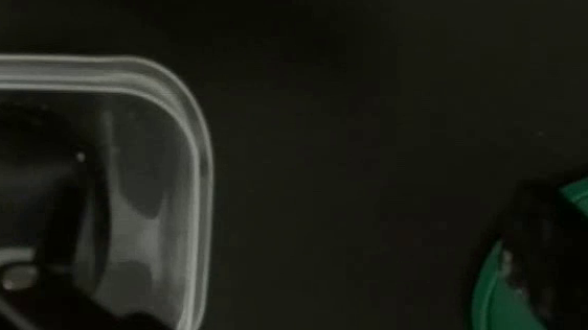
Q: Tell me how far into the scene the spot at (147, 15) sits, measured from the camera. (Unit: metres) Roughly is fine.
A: 0.20m.
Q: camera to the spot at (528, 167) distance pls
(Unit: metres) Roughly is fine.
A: 0.25m.
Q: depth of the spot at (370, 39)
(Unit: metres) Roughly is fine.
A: 0.22m.
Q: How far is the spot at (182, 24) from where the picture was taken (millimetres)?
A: 203mm.
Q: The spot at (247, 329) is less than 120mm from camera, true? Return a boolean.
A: False
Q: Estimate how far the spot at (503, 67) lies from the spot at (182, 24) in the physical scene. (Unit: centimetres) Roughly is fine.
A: 9cm.
